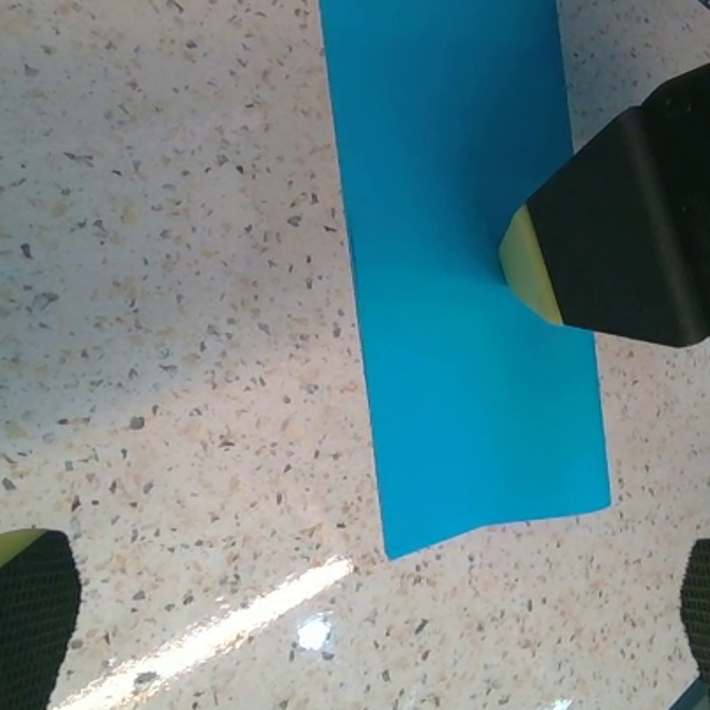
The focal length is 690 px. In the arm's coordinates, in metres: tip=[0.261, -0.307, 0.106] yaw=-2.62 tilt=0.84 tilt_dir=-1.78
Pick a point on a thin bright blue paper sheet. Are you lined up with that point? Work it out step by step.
Thin bright blue paper sheet: at (446, 78)
Where the gripper would land, going straight down: (152, 488)
Gap right in the image: about 0.095 m
Gap up in the image: about 0.132 m
Image right, in the arm's axes = (cos(yaw), sin(yaw)) = (cos(-2.62), sin(-2.62)) = (-0.867, -0.498)
Image up, in the arm's axes = (-sin(yaw), cos(yaw)) = (0.498, -0.867)
Move = gap right * image right + gap up * image up = 0.095 * (-0.867, -0.498) + 0.132 * (0.498, -0.867) = (-0.017, -0.162) m
Goal = tip + move = (0.261, -0.307) + (-0.017, -0.162) = (0.244, -0.469) m
Distance to move = sqrt((-0.017)^2 + (-0.162)^2) = 0.163 m
Lined up (within 0.02 m)? 0.163 >= 0.02, so no
